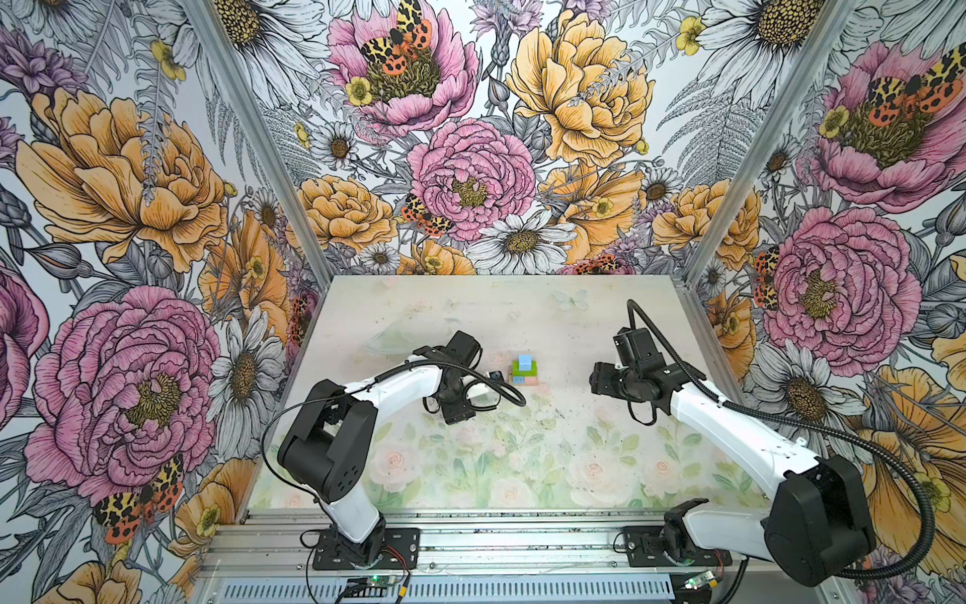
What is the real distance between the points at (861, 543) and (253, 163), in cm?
123.9
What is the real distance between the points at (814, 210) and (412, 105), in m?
0.900
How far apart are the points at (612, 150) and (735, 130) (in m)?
0.291
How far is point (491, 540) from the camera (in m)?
0.788
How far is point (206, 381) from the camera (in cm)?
74.3
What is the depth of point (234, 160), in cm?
82.6
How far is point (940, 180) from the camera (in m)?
0.585
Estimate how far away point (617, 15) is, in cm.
75.3
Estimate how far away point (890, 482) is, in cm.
65.8
